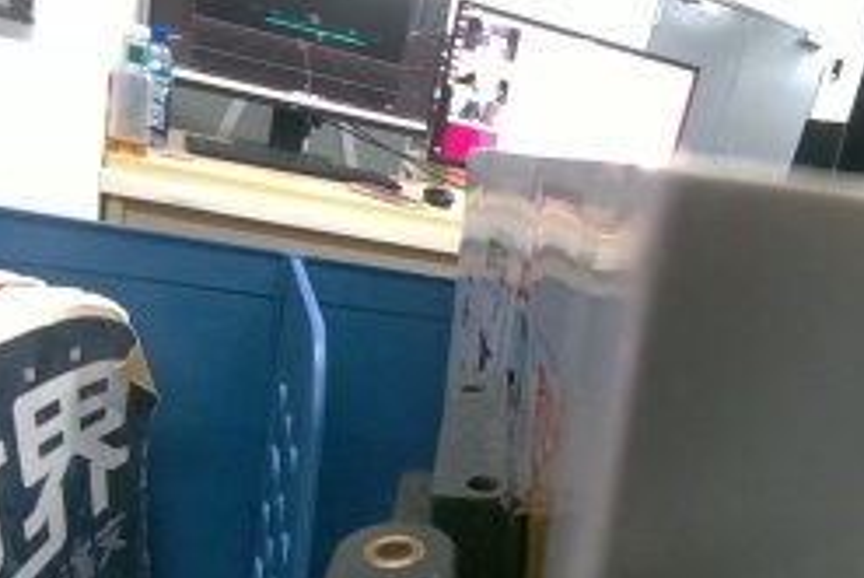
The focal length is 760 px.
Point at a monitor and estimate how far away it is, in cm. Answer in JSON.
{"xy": [550, 92], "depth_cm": 178.5}
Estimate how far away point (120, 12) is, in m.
1.191
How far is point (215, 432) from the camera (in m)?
0.223
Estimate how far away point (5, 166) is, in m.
1.182
